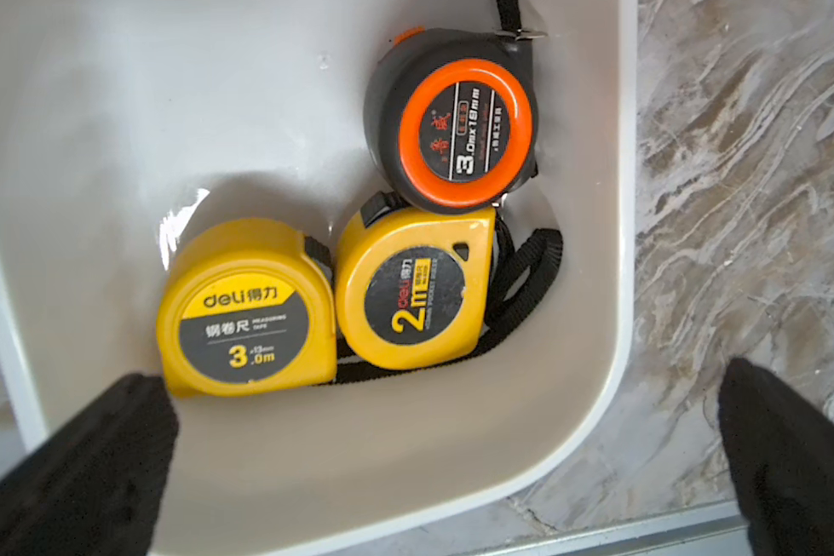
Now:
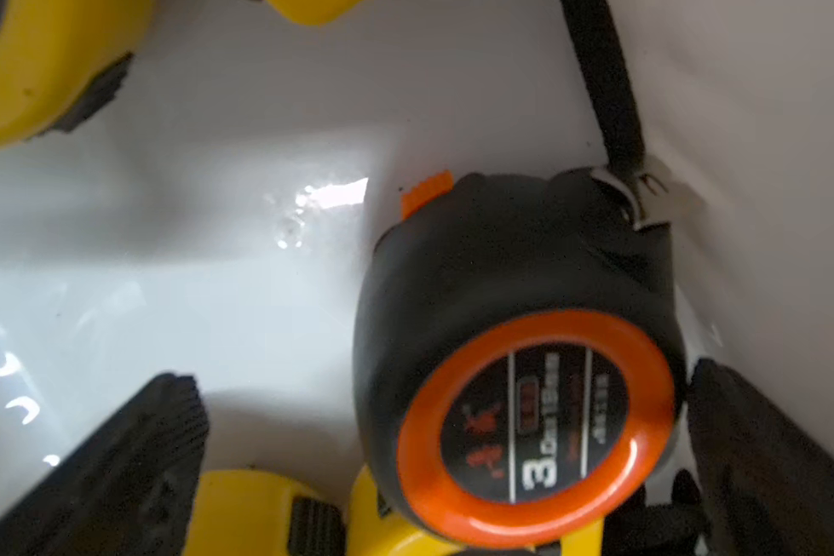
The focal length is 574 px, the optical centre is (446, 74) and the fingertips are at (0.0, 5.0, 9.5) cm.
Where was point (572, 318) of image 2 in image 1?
[488, 67]
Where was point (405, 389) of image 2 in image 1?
[406, 93]
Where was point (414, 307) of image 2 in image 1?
[409, 60]
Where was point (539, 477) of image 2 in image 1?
[464, 166]
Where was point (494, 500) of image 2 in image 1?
[442, 176]
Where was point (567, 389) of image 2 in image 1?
[482, 112]
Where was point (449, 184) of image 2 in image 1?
[422, 30]
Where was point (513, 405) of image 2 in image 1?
[455, 116]
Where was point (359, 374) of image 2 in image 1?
[373, 102]
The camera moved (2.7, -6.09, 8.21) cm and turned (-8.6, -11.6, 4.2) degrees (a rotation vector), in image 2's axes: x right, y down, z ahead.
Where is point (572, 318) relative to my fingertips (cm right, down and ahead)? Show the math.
In image 1: (488, 67)
Lens distortion: small
Corrected for the turn = (488, 67) rotated by (8.6, 11.6, -4.2) degrees = (606, -30)
Parallax in y = -30 - 318 = -348 px
Pixels from centre = -30 - 74 = -104 px
Depth = (focal length * move down - pixels from centre * move ahead) / parallax = (574 * (-6.09) - (-104) * 8.21) / (-348) = (-3495.66 - (-853.84)) / (-348) = -2641.82 / (-348) = 7.6 cm
Right of the camera ~ 1.7 cm
Down from the camera ~ 3.0 cm
From the fingertips = (right, down, depth) - fingertips = (1.7, 3.0, 7.6) - (0.0, 5.0, 9.5) = (1.7, -2.0, -1.9) cm
Between the fingers? no
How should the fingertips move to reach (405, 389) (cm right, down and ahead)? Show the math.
In image 1: (406, 93)
Lens distortion: small
Corrected for the turn = (406, 93) rotated by (8.6, 11.6, -4.2) degrees = (521, 5)
Parallax in y = 5 - 389 = -384 px
Pixels from centre = 5 - 74 = -69 px
Depth = (focal length * move down - pixels from centre * move ahead) / parallax = (574 * (-6.09) - (-69) * 8.21) / (-384) = (-3495.66 - (-566.49)) / (-384) = -2929.17 / (-384) = 7.6 cm
Right of the camera ~ -0.5 cm
Down from the camera ~ 3.9 cm
From the fingertips = (right, down, depth) - fingertips = (-0.5, 3.9, 7.6) - (0.0, 5.0, 9.5) = (-0.5, -1.1, -1.9) cm
Between the fingers? no
